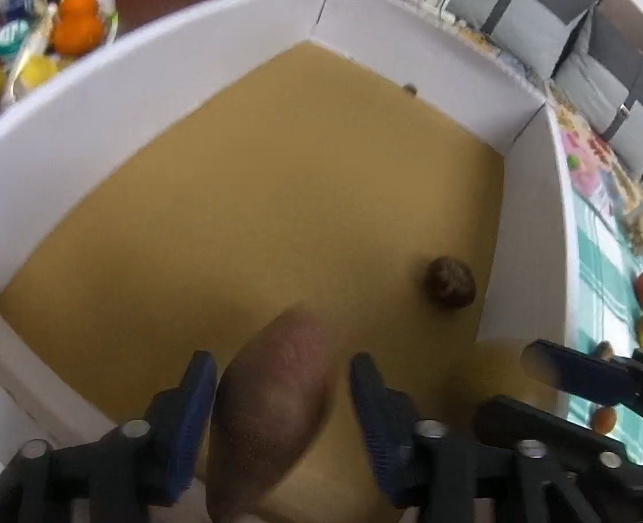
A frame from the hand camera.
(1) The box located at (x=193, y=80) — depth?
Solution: Estimated at 0.241m.
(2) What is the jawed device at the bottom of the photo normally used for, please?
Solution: Grasping and picking up objects.
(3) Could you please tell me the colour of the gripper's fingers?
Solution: The gripper's fingers are mostly black.
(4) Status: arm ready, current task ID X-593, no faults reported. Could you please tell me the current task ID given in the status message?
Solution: X-593
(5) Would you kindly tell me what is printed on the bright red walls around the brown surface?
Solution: The walls around the brown surface are actually white, not red, and I can't see any print on them.
